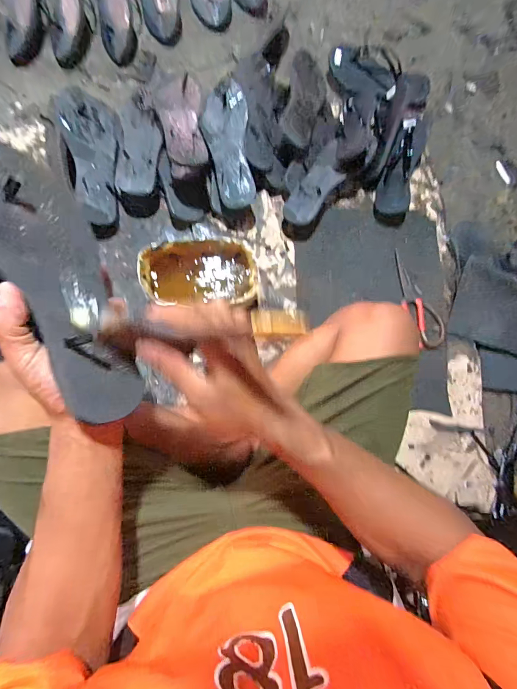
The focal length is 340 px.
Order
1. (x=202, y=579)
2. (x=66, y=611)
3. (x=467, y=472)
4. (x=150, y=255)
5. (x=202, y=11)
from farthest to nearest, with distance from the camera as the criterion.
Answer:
(x=202, y=11) → (x=467, y=472) → (x=150, y=255) → (x=202, y=579) → (x=66, y=611)

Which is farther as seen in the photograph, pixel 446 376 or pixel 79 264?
pixel 446 376

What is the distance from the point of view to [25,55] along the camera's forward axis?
706 millimetres

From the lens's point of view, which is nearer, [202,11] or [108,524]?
[108,524]

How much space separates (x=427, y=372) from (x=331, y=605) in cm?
50.9

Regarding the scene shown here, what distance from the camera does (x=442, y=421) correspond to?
0.659m

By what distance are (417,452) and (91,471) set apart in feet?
1.901

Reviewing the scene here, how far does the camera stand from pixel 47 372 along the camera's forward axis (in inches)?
10.51

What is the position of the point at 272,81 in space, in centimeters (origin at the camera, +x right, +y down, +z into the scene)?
(2.6, -50.4, 66.0)

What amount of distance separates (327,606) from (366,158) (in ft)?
2.307

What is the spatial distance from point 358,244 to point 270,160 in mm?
238

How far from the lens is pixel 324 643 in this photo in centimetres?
23.4

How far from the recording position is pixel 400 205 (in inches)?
27.17

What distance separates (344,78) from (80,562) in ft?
2.944

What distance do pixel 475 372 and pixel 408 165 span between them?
1.373 feet

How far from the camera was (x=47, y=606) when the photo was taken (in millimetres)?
279

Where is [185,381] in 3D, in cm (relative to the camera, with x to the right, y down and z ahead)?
(-5.9, 3.0, 27.7)

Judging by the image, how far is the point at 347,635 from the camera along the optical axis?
0.774ft

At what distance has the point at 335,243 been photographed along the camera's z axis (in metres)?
0.703

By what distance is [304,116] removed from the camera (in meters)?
0.650

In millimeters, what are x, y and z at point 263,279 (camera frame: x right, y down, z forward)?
(9, -130, 687)

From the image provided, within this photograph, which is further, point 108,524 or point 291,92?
point 291,92

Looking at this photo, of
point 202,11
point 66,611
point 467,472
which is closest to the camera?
point 66,611
